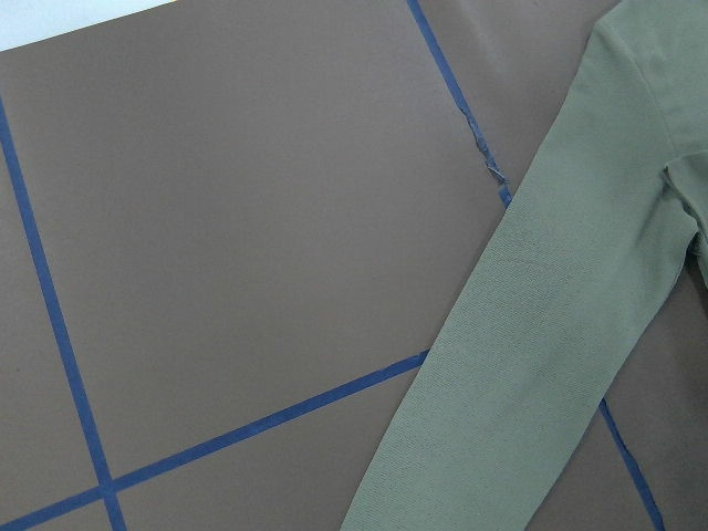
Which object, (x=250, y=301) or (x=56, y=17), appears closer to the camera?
(x=250, y=301)

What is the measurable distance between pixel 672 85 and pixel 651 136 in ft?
0.206

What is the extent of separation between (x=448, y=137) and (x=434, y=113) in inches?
1.09

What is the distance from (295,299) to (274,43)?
0.247 m

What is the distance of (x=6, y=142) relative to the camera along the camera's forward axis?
0.452 meters

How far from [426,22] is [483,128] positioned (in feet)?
0.404

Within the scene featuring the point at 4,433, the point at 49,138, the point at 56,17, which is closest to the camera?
the point at 4,433

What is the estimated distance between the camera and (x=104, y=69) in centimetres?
47.2

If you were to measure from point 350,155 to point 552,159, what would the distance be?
19.1 cm

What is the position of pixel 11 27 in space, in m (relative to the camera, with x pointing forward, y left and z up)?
(0.482, 0.324, 0.228)

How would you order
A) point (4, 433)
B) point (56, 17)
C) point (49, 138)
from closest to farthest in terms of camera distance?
point (4, 433)
point (49, 138)
point (56, 17)

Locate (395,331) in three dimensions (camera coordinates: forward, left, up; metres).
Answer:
(0.442, -0.035, -0.054)

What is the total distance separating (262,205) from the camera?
45.7 cm

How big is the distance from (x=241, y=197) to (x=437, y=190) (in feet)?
0.581

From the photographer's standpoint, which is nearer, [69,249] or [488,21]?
[69,249]

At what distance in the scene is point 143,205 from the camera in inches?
17.67

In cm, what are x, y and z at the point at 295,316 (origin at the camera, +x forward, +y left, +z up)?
(43.8, 5.0, -4.1)

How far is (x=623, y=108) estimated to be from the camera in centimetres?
50.3

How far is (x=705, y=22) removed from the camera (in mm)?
529

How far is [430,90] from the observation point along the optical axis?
49.2 centimetres

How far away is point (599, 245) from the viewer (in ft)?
1.544

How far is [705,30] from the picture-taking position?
52.8 centimetres

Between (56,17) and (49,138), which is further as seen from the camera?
(56,17)
